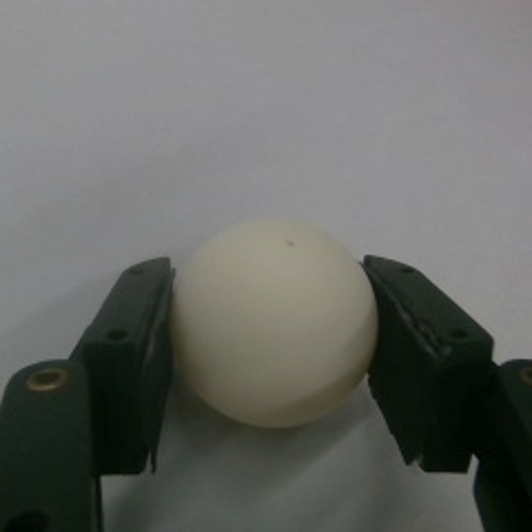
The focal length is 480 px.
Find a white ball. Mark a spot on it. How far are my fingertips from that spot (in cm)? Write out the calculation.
Where the fingertips would meet: at (263, 293), depth ≈ 11.2 cm
White ball: at (273, 309), depth ≈ 7.4 cm
Ahead = object depth - fingertip depth = 7.4 - 11.2 = -3.8 cm
Right of the fingertips ≈ -0.2 cm
Down from the fingertips ≈ 0.0 cm
Straight-line distance = sqrt(ahead^2 + right^2 + down^2) = sqrt((-3.8)^2 + (-0.2)^2 + 0.0^2) = 3.8 cm
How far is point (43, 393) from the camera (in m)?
0.064
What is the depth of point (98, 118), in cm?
14.6
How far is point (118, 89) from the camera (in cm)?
15.4
